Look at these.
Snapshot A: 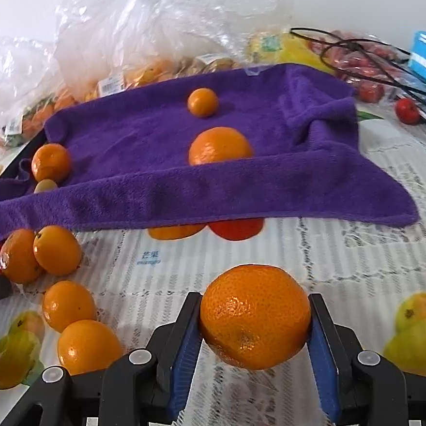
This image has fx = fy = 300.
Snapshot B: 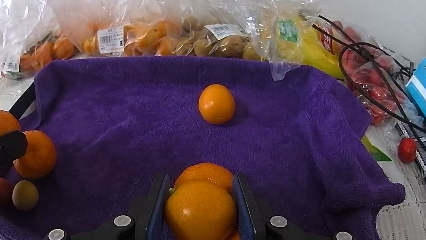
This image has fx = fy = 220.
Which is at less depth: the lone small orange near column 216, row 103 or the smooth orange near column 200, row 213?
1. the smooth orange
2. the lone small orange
1

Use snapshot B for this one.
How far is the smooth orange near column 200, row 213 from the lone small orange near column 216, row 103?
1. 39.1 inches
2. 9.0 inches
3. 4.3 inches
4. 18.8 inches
3

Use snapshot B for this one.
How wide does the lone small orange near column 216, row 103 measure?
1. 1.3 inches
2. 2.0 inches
1

